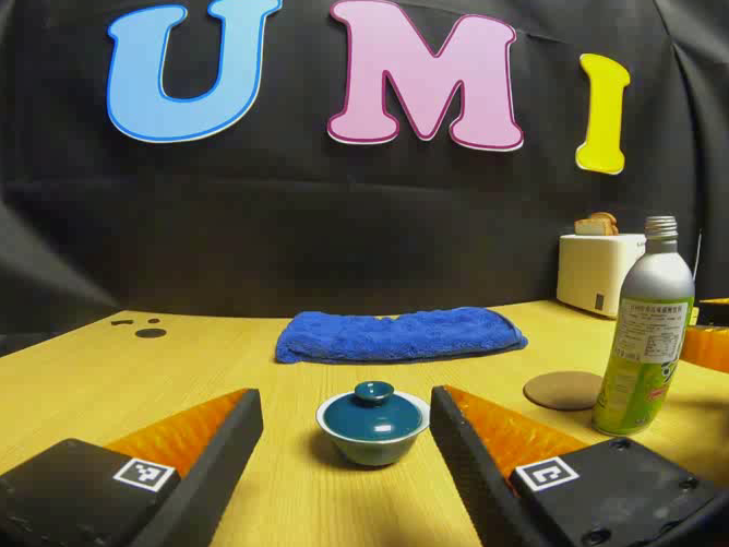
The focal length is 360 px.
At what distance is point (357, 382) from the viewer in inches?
15.04

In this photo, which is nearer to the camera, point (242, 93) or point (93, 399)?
point (93, 399)

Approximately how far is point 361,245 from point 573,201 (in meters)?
0.468

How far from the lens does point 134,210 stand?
0.543 m

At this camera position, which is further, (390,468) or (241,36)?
(241,36)

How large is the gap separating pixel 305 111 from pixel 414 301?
438 millimetres

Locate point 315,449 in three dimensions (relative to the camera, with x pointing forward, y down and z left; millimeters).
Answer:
(244, 158, 36)

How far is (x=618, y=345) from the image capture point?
0.673ft

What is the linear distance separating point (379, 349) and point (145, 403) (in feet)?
0.925

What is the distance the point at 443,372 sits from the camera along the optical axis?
399 mm

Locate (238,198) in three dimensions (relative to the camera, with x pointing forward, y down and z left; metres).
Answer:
(0.567, -0.143, 0.217)

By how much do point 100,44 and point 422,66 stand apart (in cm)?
66.3

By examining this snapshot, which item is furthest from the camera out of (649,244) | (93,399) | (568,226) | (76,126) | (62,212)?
(568,226)

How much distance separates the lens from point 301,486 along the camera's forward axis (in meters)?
0.195

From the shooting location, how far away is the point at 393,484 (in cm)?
19.9

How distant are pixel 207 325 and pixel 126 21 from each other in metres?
0.727

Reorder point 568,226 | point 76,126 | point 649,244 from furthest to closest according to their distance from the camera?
point 568,226 > point 76,126 > point 649,244

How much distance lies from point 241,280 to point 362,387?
1.463 ft

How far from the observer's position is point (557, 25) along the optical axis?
1.762 ft

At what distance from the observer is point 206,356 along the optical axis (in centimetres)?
44.1

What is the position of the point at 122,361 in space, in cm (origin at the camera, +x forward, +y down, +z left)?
(37.6, 14.5, 31.6)

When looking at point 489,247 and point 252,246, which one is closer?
point 252,246

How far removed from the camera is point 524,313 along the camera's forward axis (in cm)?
64.3
